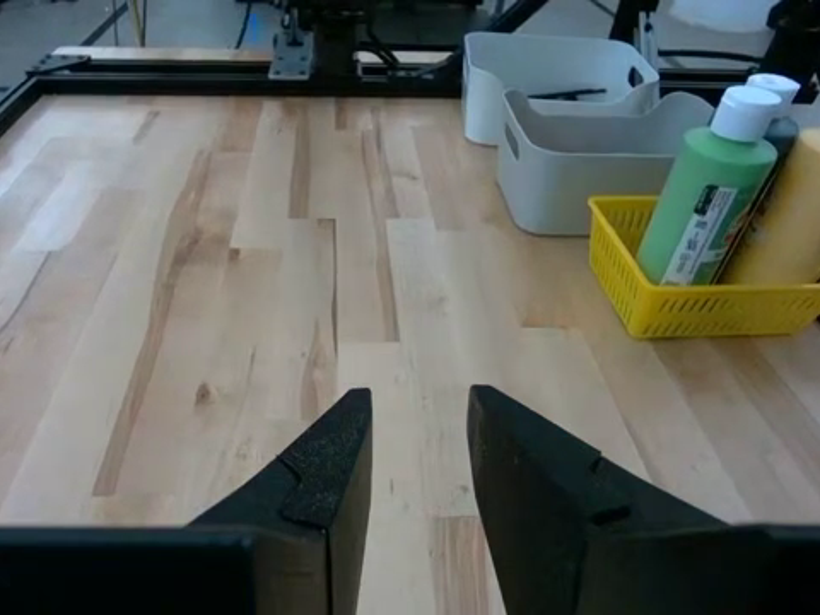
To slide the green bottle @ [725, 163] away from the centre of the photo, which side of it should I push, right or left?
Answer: Left
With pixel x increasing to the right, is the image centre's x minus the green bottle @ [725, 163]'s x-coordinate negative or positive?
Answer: Negative
